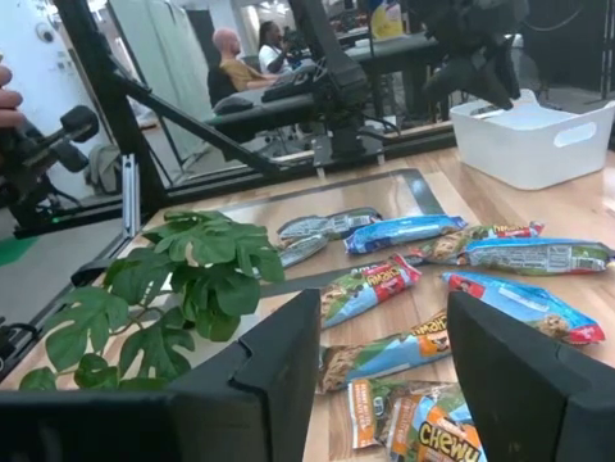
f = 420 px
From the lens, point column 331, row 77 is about 65.8 centimeters away.
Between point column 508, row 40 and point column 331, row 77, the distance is 27.0 centimeters.
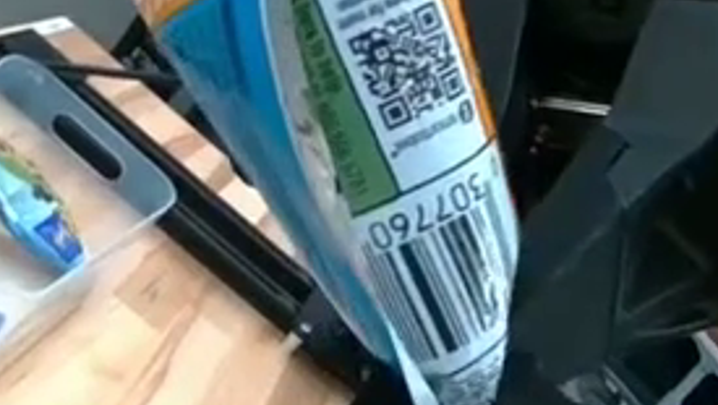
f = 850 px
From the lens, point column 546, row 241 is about 11.9 centimeters away.
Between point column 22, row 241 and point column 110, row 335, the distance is 8.1 centimeters.
